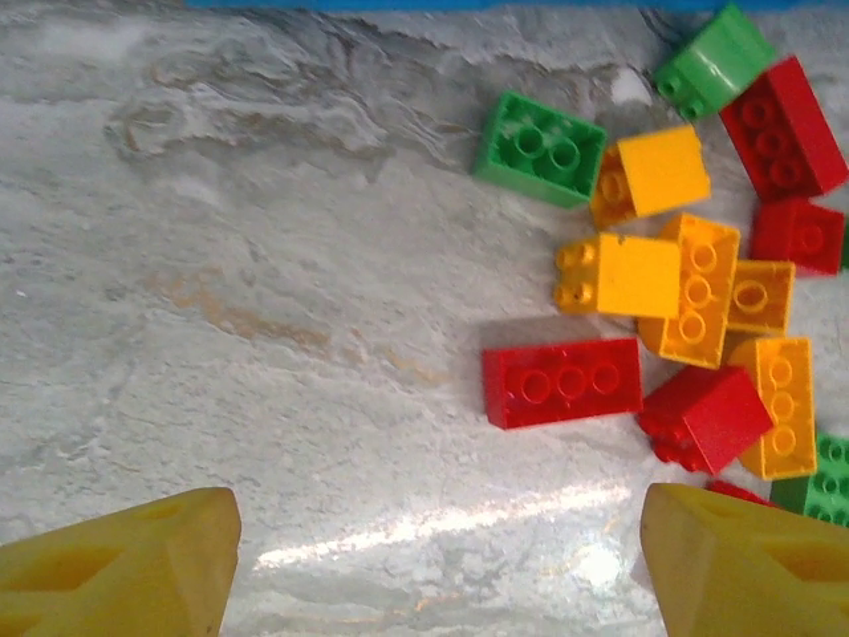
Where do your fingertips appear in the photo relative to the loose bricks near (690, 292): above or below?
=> below
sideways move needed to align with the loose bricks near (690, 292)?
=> 11.4 centimetres to the right
